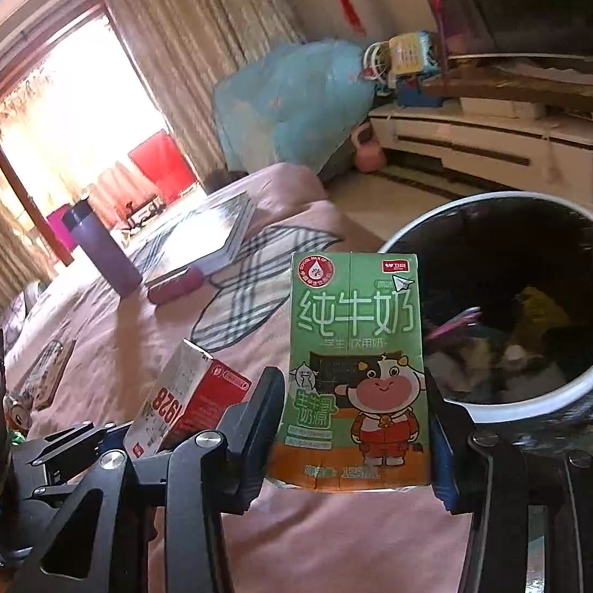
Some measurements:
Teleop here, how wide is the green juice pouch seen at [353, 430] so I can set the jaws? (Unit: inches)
1.7 inches.

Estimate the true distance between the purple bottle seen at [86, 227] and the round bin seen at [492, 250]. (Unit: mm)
612 millimeters.

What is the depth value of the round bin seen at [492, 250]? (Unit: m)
0.295 meters.

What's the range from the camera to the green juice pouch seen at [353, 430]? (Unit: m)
0.094 meters.

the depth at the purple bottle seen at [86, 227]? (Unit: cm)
45.6 centimeters.

